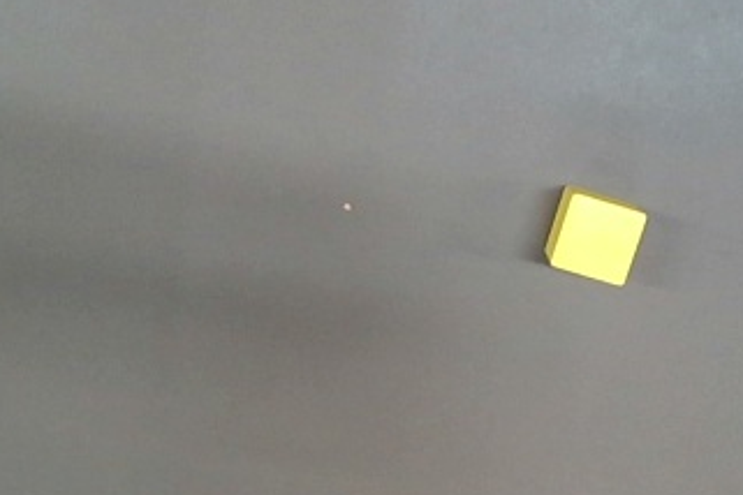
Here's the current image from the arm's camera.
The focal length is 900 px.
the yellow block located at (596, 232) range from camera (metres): 0.566
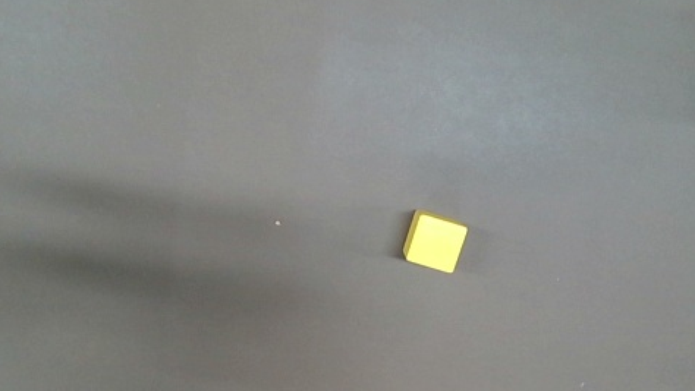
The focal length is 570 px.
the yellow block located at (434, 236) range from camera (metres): 0.565
